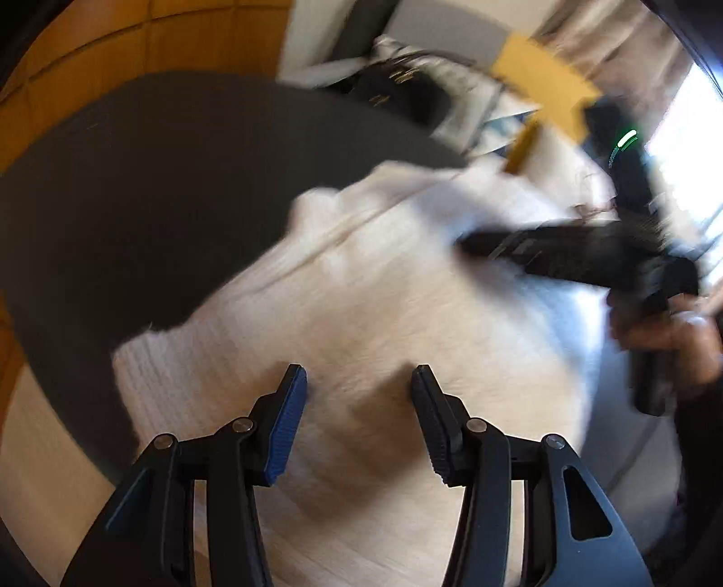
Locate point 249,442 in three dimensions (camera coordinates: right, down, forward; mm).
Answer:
(-32, 42, 70)

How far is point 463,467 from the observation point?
2.49 inches

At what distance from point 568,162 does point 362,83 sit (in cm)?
68.3

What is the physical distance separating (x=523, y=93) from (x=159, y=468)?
3.565 ft

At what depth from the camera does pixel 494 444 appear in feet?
0.212

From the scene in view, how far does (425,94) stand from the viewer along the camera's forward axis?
58.6cm

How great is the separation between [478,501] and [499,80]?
3.423 ft

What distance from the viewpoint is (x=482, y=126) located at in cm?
63.3

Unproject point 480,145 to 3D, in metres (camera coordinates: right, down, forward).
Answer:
(0.355, -0.450, 0.668)

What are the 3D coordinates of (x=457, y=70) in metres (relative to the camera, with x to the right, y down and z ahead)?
(0.315, -0.723, 0.618)

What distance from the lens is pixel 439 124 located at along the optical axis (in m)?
0.610

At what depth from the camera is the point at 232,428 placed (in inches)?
2.86

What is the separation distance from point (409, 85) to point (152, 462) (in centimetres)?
87.0

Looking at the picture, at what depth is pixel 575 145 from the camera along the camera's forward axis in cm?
62.0

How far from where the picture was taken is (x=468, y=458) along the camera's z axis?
6.6cm

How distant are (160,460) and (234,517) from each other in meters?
0.032

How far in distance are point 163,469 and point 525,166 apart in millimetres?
991

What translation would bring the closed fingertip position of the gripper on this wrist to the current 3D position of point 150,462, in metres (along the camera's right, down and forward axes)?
(-0.058, 0.011, -0.078)

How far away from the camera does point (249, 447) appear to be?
6.9cm

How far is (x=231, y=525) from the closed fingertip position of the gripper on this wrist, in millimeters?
95
